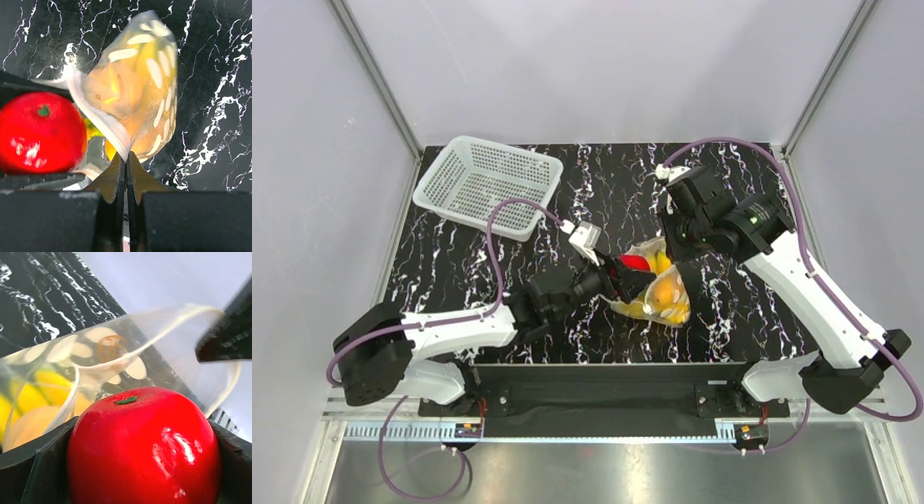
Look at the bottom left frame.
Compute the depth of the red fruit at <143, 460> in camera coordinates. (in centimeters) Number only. 8.3
